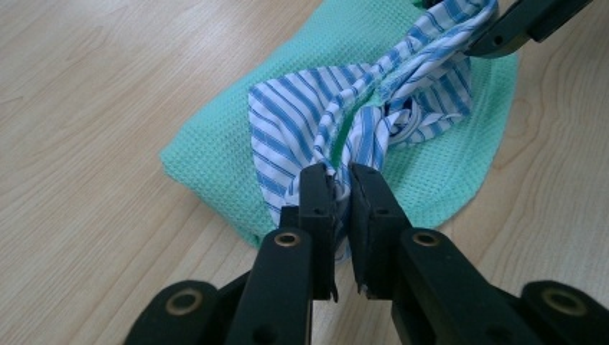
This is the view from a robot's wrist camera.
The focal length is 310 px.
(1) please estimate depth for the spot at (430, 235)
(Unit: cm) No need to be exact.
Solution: Roughly 7 cm from the viewpoint.
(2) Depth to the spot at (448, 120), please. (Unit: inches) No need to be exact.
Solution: It's about 6 in away.
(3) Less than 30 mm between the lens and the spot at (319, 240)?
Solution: No.
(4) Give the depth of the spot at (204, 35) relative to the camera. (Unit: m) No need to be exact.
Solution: About 0.21 m.
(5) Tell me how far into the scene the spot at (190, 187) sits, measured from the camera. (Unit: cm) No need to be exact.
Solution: Roughly 14 cm.
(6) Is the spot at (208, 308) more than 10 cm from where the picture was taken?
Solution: No.
